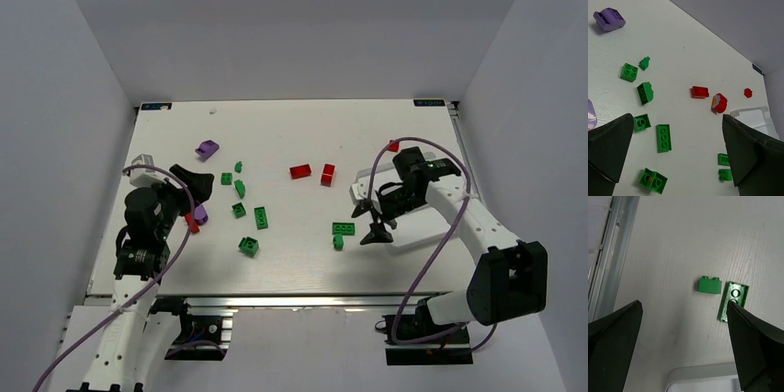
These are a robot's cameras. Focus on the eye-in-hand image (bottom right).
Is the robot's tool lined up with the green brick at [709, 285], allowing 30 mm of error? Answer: no
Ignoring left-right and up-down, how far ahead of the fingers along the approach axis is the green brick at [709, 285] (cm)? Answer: 8.2 cm
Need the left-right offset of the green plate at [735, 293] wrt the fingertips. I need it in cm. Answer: right by 7.5 cm
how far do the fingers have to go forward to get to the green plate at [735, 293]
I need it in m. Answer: 0.090 m
